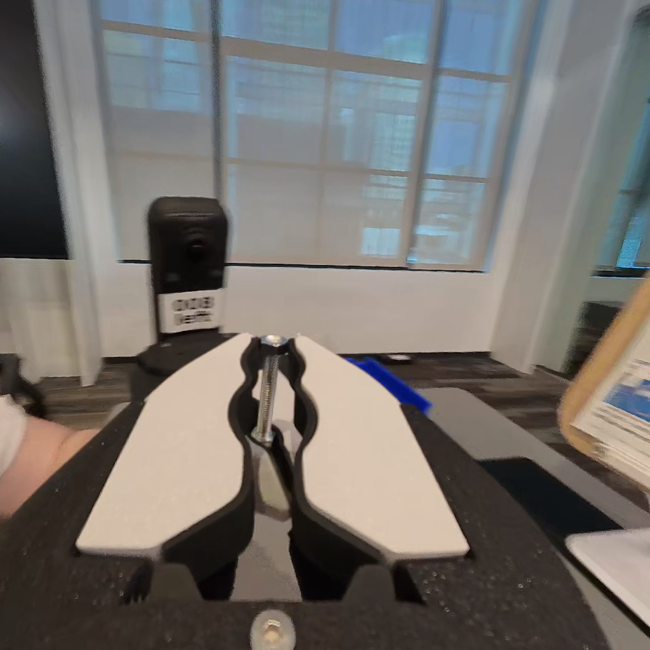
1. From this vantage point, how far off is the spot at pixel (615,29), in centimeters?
It's 290.8 cm away.
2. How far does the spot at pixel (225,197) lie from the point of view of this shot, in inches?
The camera is 110.1 in from the spot at pixel (225,197).
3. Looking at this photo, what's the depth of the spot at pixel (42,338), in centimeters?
About 233.7 cm from the camera.
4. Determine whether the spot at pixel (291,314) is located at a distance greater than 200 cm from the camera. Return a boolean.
true
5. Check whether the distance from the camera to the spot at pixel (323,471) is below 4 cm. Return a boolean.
false
